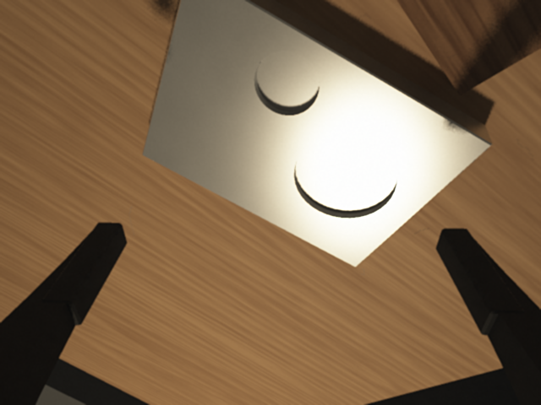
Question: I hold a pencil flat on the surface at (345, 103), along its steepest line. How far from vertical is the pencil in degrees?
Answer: 90 degrees

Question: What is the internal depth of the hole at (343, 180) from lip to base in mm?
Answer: 3 mm

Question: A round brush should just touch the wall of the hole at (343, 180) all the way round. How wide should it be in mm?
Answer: 39 mm

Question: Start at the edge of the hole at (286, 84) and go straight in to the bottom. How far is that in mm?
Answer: 3 mm

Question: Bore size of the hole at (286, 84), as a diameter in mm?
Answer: 22 mm

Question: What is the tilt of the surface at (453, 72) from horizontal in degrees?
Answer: 1 degree

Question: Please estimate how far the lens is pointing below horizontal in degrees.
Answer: 48 degrees

